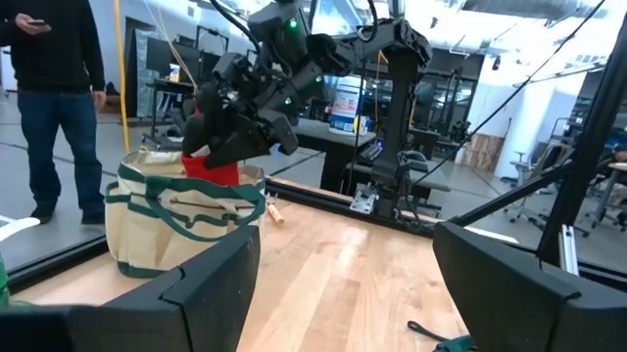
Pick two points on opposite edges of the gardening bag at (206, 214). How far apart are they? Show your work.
Physical size: about 17.9 cm
Edges: (107, 214), (264, 214)
Apparent size = 264 - 107 = 157 px
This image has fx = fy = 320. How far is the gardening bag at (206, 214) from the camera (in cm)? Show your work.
Distance = focal length * physical size / apparent size = 320 * 17.9 / 157 = 36.5 cm
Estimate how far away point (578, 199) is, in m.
0.651
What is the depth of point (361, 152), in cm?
116.3
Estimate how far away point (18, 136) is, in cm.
365.4
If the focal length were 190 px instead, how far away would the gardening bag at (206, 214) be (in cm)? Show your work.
Distance = focal length * physical size / apparent size = 190 * 17.9 / 157 = 21.7 cm
